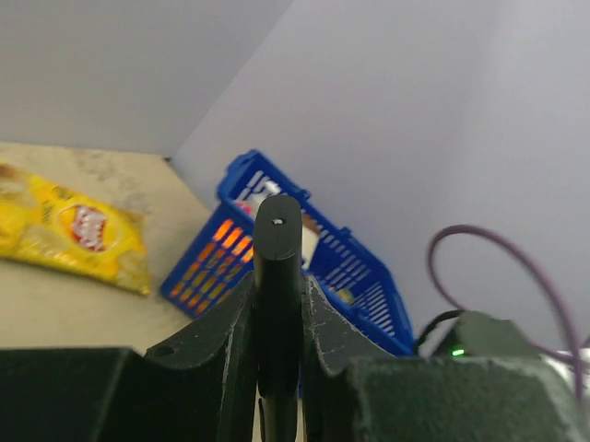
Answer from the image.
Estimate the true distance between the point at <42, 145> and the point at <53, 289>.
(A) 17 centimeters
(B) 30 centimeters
(B) 30 centimeters
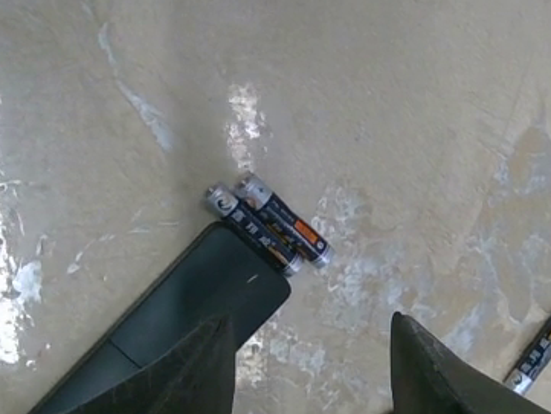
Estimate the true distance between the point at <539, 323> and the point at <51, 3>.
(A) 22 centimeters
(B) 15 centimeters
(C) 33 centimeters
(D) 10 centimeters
(A) 22 centimeters
